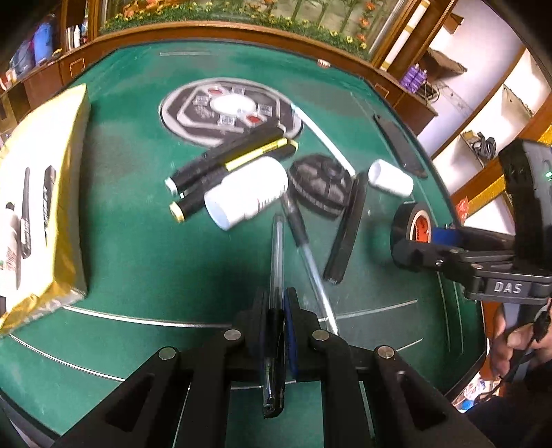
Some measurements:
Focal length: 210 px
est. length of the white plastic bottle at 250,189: 2.7 inches
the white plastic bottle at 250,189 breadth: 1.4 inches
